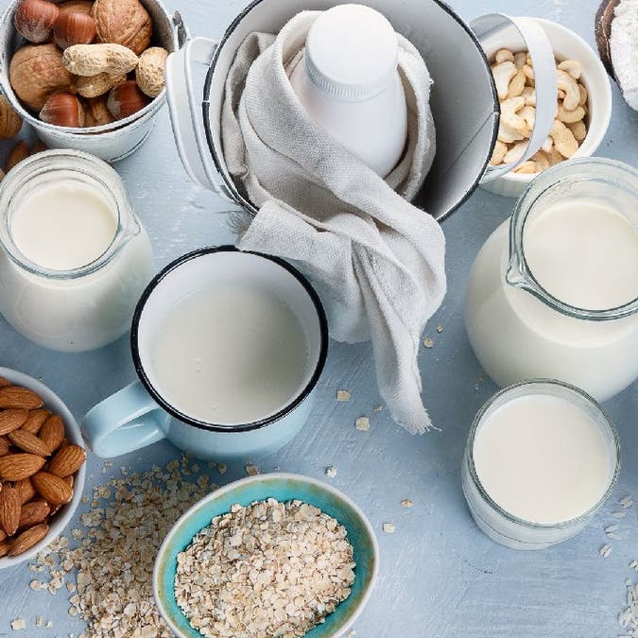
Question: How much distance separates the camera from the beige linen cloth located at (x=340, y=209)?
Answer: 73.4 centimeters

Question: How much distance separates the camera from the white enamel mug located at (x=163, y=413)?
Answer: 76.2 centimeters

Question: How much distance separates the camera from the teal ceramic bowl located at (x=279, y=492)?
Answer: 79.6 centimeters

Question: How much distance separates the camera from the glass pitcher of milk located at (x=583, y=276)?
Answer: 73.7 centimeters

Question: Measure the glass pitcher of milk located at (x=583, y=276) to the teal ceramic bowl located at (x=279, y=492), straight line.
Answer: 17.5 centimeters

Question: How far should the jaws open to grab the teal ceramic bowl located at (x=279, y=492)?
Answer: 9.9 centimeters

